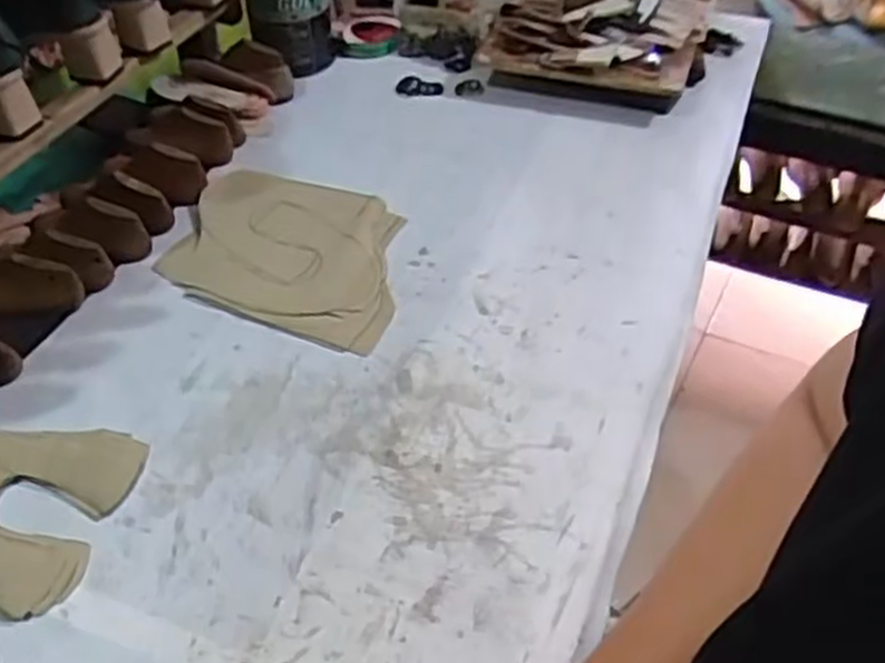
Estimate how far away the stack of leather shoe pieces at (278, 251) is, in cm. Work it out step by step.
Edges: (170, 247), (388, 325)
Actual size ≈ 24.4 cm
Size in pixels = sqrt((388 - 170)^2 + (325 - 247)^2) = 232 px
Focal length ≈ 850 px
Depth = focal length * actual size / size in pixels = 850 * 24.4 / 232 = 89.4 cm
